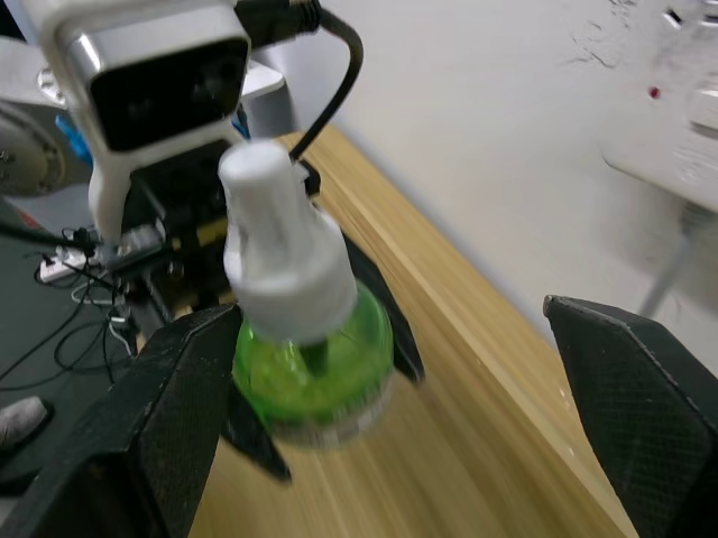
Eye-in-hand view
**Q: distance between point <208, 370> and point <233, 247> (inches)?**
1.1 in

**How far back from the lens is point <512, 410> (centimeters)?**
31.7 cm

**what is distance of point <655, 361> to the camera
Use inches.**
2.7 in

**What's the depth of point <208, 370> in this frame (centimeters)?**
8.1 cm

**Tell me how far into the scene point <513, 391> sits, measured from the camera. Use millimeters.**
328 mm

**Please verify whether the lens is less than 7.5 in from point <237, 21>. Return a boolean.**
true

